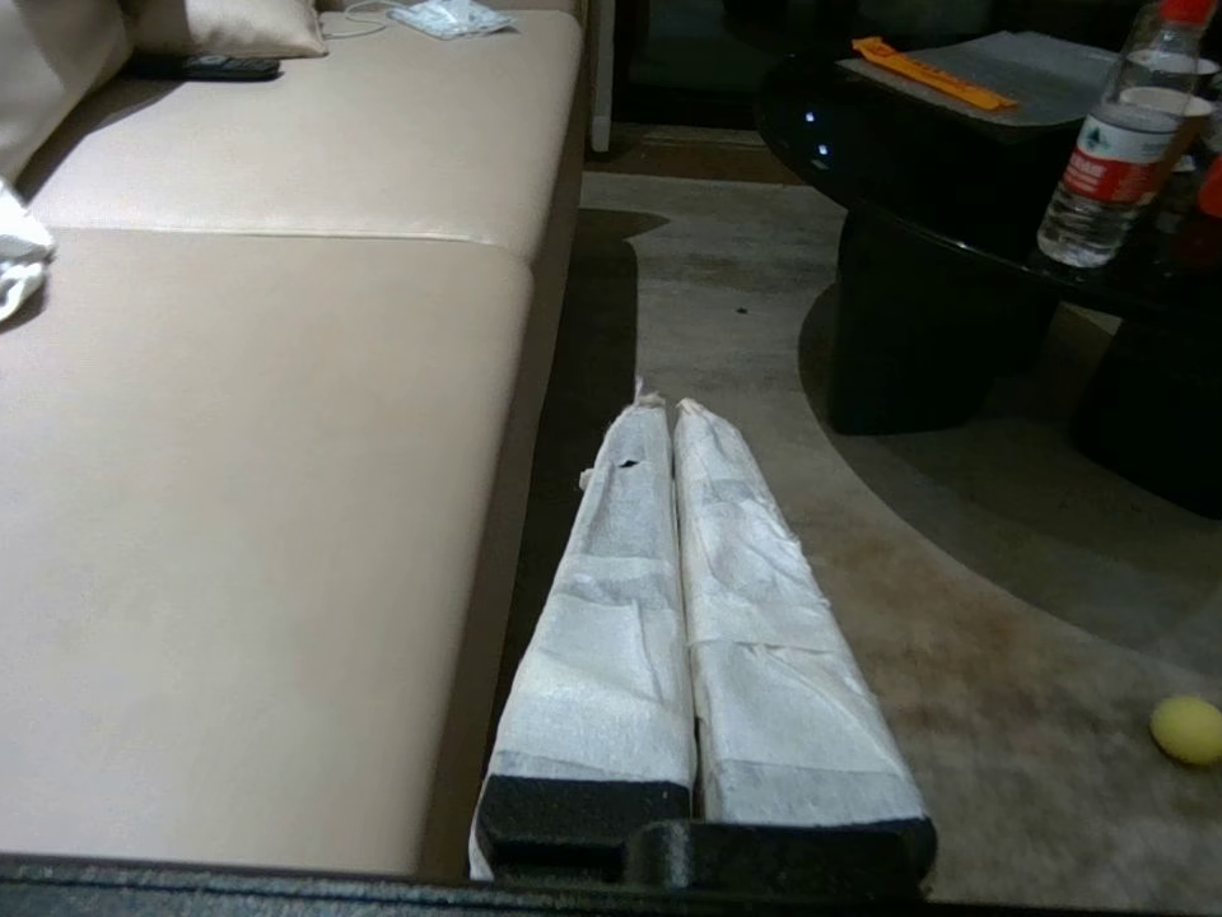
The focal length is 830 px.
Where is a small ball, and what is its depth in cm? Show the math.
Pixel: (1190, 731)
Endpoints: (1172, 760), (1210, 704)
Size in pixels = √((1210 - 1172)² + (760 - 704)²) = 68 px
Physical size ≈ 6.9 cm
Depth = focal length × physical size / size in pixels = 830 × 6.9 / 68 = 84.2 cm
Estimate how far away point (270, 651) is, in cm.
39.8
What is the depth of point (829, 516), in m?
1.114
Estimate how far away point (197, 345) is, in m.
0.585
